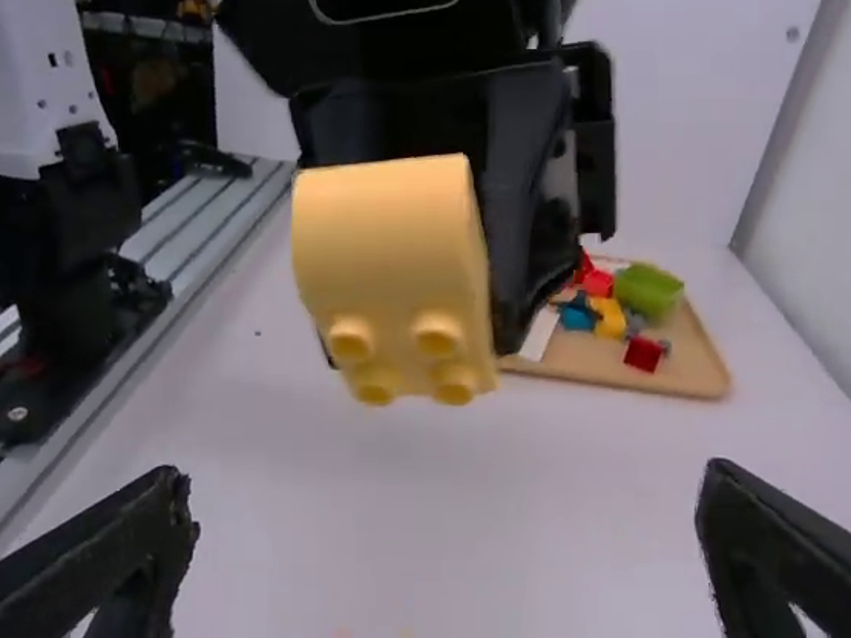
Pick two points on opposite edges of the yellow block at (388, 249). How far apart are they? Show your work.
True span: about 4.5 cm
Endpoints: (381, 162), (402, 393)
Apparent span = sqrt((402 - 381)^2 + (393 - 162)^2) = 232 px
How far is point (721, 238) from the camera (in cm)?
92.0
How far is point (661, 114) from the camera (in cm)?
83.9
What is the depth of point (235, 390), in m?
0.509
